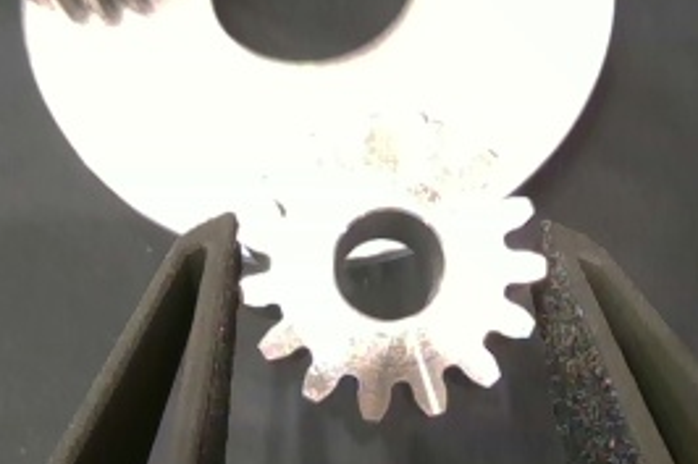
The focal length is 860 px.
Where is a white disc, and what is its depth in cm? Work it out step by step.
Position in the image: (184, 114)
Endpoints: (24, 15), (610, 15)
Span in pixels = 610 − 24 = 586 px
Actual span ≈ 13.7 cm
Depth = focal length × actual span ÷ span in pixels = 860 × 13.7 ÷ 586 = 20.1 cm
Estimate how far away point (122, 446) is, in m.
0.09
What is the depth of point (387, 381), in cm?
10.9
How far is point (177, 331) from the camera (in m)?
0.10
